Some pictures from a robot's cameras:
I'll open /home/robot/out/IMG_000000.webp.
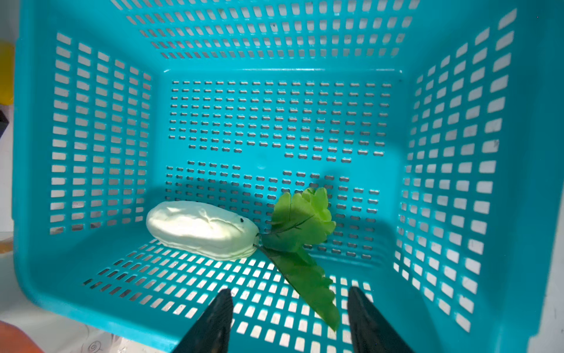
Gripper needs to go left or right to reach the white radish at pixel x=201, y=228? left
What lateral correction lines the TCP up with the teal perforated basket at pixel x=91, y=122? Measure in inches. left by 7.5
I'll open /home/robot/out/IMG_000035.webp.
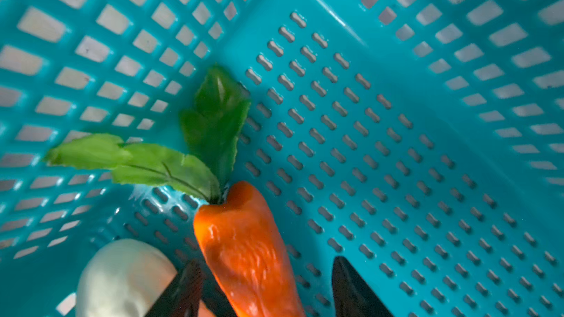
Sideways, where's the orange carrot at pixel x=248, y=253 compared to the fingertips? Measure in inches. left by 0.2
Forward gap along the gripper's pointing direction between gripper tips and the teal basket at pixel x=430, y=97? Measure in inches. 2.1
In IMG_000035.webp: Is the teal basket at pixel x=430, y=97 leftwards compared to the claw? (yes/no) No.
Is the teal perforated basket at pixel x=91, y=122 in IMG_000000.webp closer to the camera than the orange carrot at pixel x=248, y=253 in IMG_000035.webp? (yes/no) No.
